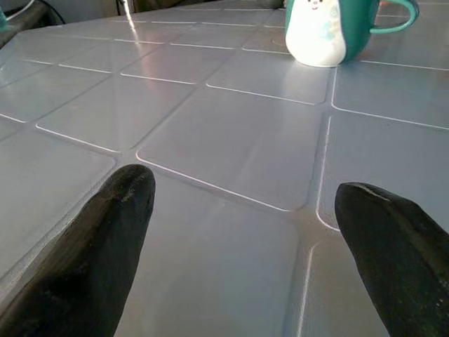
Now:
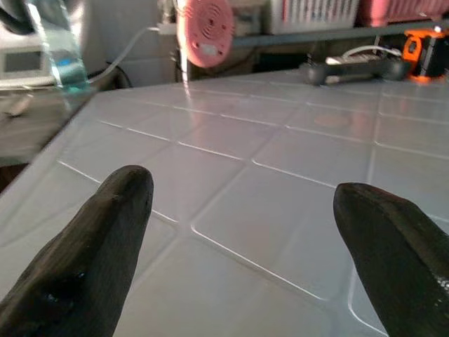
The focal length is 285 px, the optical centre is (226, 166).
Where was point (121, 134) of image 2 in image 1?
[52, 71]
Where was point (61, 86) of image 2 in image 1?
out of view
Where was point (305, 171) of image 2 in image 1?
[264, 89]
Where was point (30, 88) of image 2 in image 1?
out of view
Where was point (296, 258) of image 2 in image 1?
[256, 174]
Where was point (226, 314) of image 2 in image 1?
[177, 239]
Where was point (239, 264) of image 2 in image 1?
[191, 186]
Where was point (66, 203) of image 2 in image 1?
out of view
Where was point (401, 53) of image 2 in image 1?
out of view
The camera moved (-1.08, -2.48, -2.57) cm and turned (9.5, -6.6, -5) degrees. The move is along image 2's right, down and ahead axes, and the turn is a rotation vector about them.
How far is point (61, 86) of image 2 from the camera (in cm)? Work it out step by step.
Match in image 1: out of view, so can't triangulate
Depth by eye ≈ 64.2 cm
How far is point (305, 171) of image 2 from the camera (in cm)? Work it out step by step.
Match in image 1: (264, 89)
Lens distortion: small
Without the rotation = (264, 89) rotated by (-9.5, 6.6, 5) degrees = (301, 142)
Disparity in y = 142 - 171 = -29 px
Pixels from centre = 142 - 166 = -24 px
Depth = (focal length × move down - pixels from centre × move ahead) / disparity = (285 × (-2.48) - (-24) × (-2.57)) / (-29) = (-706.8 - 61.68) / (-29) = -768.48 / (-29) = 26.5 cm
